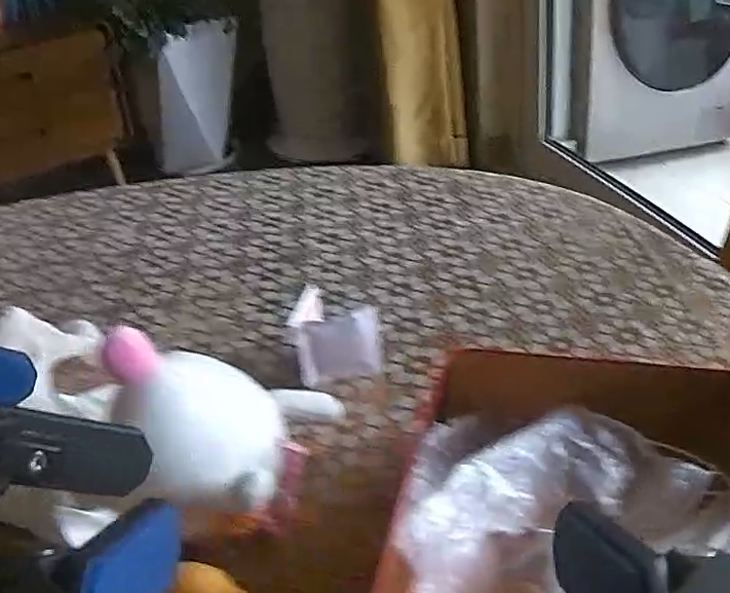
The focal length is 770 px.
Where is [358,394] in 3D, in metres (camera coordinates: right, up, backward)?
(-0.004, -0.059, -0.459)

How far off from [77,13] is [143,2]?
0.634ft

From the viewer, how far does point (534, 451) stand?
34.2cm

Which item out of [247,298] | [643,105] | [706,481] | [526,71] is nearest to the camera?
[706,481]

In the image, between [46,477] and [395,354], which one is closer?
[46,477]

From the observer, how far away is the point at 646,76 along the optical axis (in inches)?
69.24

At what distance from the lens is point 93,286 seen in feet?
1.95

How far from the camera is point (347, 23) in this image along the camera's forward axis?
1.71 metres

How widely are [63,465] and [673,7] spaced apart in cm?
188.0

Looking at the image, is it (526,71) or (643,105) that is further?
(643,105)

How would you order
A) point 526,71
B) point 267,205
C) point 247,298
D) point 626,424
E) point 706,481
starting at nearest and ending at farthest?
point 706,481 → point 626,424 → point 247,298 → point 267,205 → point 526,71

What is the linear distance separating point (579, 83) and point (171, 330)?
57.26 inches

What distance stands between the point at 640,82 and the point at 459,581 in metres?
1.72

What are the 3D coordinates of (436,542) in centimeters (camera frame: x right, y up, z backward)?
(2.9, -9.9, -29.7)

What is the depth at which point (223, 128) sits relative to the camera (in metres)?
1.91

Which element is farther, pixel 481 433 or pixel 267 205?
pixel 267 205

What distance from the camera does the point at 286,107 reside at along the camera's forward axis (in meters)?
1.88

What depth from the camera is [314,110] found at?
1.84m

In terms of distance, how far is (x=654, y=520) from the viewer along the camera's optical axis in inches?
12.37

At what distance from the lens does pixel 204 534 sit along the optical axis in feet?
1.12

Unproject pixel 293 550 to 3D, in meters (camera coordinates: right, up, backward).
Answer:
(-0.036, -0.125, -0.362)

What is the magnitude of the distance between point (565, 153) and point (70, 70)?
1128 millimetres

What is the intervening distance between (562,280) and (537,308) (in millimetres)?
42
